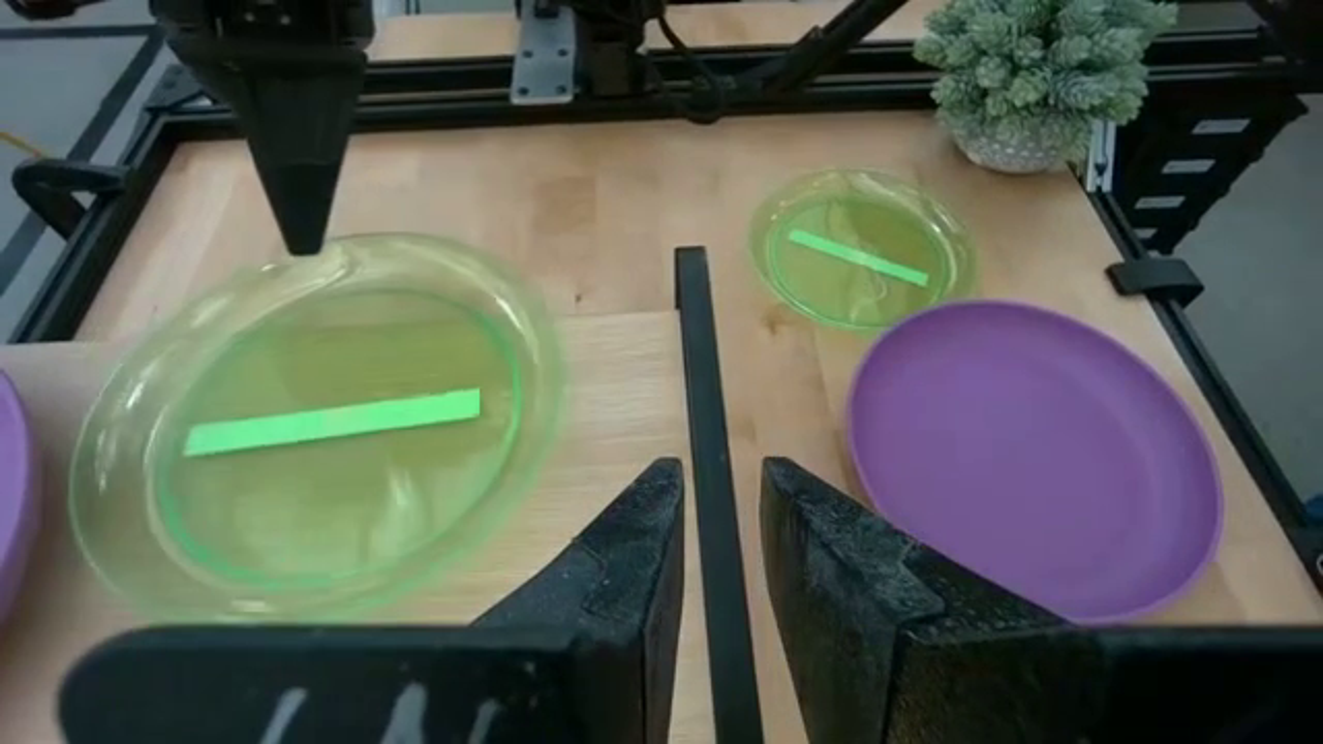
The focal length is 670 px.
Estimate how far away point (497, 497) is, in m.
0.218
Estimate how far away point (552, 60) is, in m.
0.556
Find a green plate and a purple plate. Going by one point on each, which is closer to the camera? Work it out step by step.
Green plate: pixel (856, 244), depth ≈ 47.4 cm
Purple plate: pixel (1030, 453), depth ≈ 37.7 cm
Comparison: 37.7 < 47.4
Closer: purple plate
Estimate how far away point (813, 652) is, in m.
0.079
